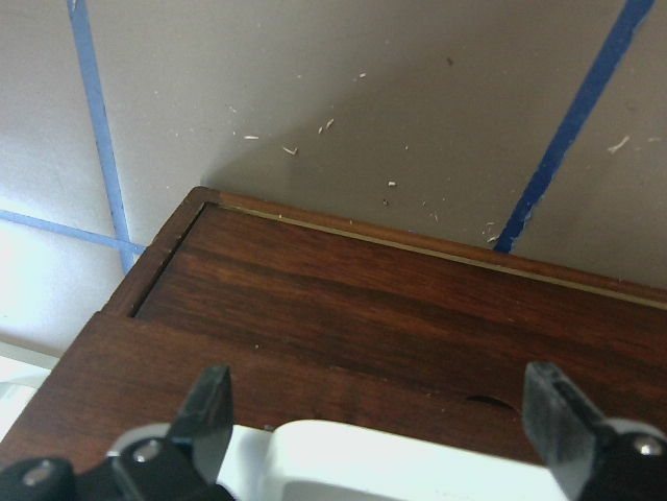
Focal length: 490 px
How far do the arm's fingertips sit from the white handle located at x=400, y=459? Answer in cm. ~3 centimeters
